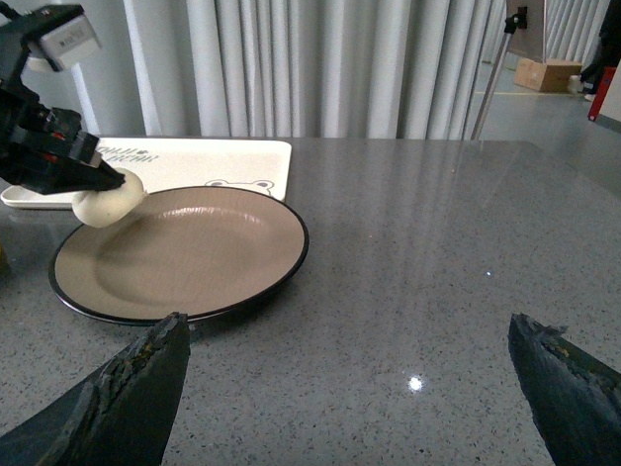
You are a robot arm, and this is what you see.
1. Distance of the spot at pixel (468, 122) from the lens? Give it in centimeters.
81.0 centimeters
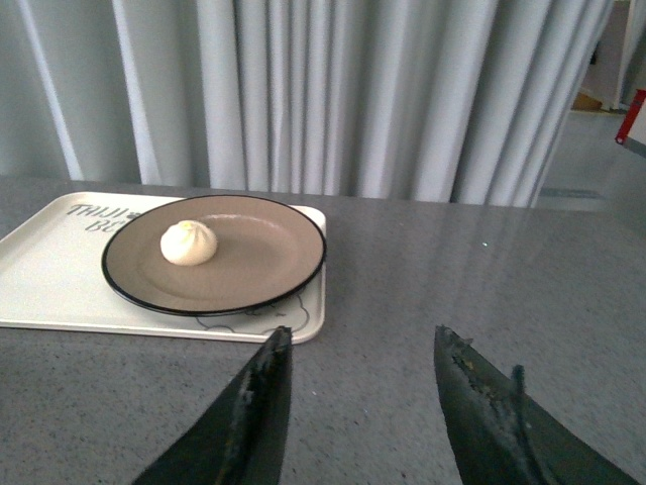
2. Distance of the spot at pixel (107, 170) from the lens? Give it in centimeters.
66.0 centimeters
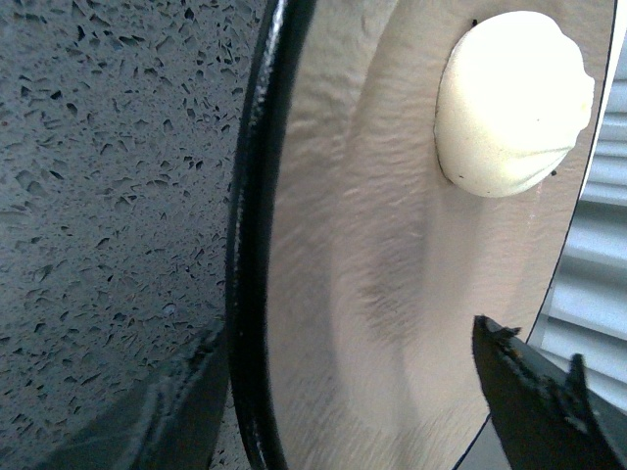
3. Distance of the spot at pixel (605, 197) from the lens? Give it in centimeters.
51.0 centimeters
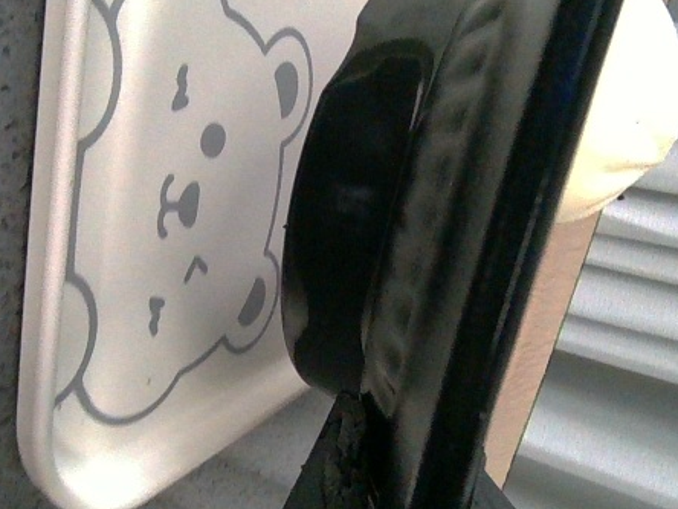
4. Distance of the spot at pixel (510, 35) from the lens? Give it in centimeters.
6.4 centimeters
